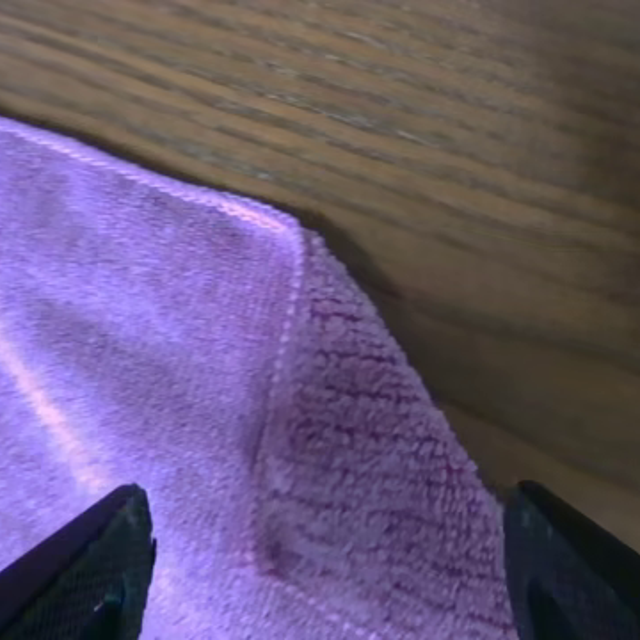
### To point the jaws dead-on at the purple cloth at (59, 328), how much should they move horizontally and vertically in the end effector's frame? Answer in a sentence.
Move 0.062 metres left and 0.012 metres up to align with the purple cloth at (59, 328).

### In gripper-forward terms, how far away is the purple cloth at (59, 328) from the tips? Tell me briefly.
Looks like 0.051 metres.

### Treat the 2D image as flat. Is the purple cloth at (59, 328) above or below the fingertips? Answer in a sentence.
The purple cloth at (59, 328) appears above the fingertips in the 2D image.

